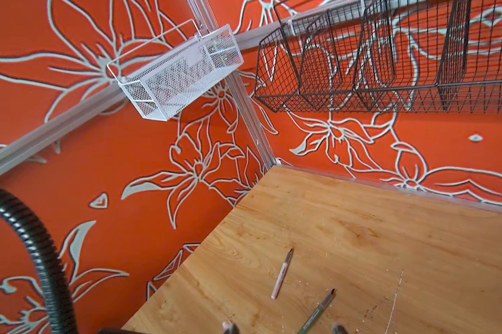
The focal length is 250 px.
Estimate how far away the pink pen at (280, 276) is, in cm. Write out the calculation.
Actual size ≈ 12.1 cm
Opposite edges: (273, 298), (291, 248)
Size in the image = √((291 − 273)² + (298 − 248)²) = 53 px
Distance from the camera = focal length × actual size ÷ size in the image = 250 × 12.1 ÷ 53 = 57.1 cm
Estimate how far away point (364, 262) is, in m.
0.52
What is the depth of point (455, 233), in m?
0.49
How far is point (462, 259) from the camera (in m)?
0.46
